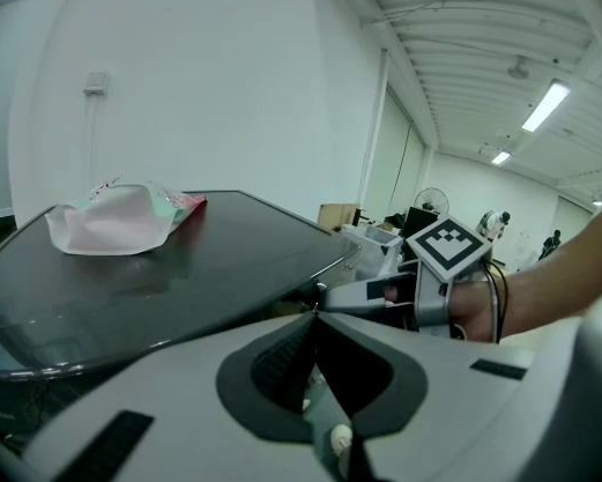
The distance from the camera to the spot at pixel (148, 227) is 16.0 cm.
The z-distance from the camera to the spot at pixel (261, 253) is 21.7 cm.
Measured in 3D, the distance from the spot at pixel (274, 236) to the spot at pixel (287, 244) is 3.2 cm.
